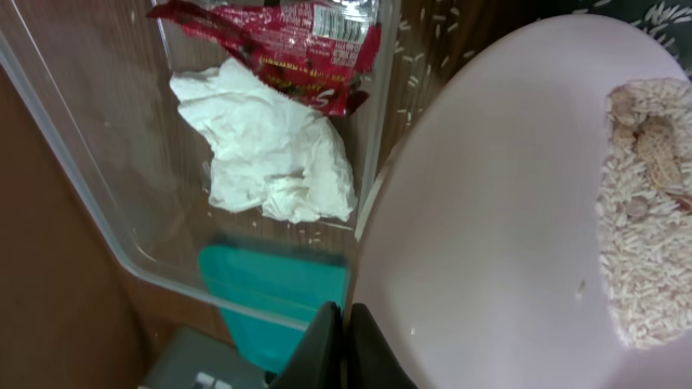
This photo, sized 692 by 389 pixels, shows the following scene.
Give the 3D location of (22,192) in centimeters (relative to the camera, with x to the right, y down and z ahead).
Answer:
(-33.5, 0.0, 36.2)

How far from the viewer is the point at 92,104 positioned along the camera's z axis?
0.316 m

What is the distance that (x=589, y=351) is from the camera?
0.161m

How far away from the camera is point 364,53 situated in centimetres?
20.3

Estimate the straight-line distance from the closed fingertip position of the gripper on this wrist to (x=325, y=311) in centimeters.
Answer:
1.2

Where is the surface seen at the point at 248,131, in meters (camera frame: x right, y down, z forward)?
(-0.072, -0.047, 0.267)

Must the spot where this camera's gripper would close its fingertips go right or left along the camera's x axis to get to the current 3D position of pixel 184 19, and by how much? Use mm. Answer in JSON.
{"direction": "left", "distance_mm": 92}

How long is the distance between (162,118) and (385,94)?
196mm

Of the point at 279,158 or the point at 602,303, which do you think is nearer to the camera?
the point at 602,303

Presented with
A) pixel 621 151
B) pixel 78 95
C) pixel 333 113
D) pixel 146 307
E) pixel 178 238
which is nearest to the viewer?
pixel 621 151

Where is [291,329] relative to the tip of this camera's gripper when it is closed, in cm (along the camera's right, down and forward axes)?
(-7.0, 15.2, 38.5)

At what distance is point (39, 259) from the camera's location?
1.319 ft

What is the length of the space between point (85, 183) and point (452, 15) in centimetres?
24.6

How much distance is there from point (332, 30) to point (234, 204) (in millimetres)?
175

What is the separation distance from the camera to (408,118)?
238 millimetres

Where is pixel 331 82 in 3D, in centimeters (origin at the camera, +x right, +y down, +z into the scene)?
(-0.7, -6.5, 20.7)

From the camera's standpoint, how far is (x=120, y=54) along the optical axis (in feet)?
0.890

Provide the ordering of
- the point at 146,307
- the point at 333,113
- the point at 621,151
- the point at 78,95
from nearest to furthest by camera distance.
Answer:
1. the point at 621,151
2. the point at 333,113
3. the point at 78,95
4. the point at 146,307

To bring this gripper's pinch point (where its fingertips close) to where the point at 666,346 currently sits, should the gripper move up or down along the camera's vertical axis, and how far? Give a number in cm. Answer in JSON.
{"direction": "down", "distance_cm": 3.5}

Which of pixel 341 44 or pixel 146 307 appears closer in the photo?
pixel 341 44

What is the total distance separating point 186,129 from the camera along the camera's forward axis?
0.298 metres

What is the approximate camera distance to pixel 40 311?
16.63 inches

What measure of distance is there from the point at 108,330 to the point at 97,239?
181mm

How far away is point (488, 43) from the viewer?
0.194 m

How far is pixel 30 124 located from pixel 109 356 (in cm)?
41.7

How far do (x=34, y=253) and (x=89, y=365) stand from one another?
0.247m

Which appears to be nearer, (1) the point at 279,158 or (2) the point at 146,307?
(1) the point at 279,158
